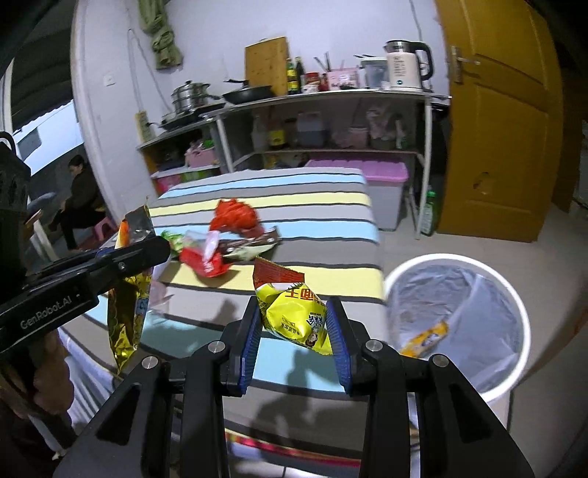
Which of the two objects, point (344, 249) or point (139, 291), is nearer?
point (139, 291)

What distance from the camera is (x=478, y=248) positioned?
0.908m

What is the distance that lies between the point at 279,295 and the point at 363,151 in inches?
47.47

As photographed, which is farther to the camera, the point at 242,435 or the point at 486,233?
the point at 486,233

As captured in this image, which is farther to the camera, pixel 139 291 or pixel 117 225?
pixel 117 225

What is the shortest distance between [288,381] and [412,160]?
135.1 centimetres

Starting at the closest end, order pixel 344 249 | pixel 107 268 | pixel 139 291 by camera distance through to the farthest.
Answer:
1. pixel 107 268
2. pixel 139 291
3. pixel 344 249

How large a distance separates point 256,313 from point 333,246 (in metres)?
0.212

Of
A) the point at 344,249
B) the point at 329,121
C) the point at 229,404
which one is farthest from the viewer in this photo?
the point at 329,121

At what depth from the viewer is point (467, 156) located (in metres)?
0.760

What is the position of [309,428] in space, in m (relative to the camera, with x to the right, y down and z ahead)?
(0.013, 0.137, 0.131)

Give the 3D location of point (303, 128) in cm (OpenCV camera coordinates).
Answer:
(6.3, -68.0, 117.7)

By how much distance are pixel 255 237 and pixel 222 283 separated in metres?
0.089

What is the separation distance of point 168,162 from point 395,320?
162.2 cm

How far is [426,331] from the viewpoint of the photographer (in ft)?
1.189

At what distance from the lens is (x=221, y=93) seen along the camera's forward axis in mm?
1302

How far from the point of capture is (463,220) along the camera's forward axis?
94.9 cm

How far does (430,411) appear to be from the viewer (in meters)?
0.047

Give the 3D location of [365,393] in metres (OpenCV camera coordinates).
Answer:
(0.025, 0.051, 0.064)

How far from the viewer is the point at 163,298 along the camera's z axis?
26.7 centimetres

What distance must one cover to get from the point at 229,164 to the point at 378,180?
0.783 m

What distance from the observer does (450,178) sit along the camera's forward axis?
857 mm

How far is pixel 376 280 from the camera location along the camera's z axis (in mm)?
244
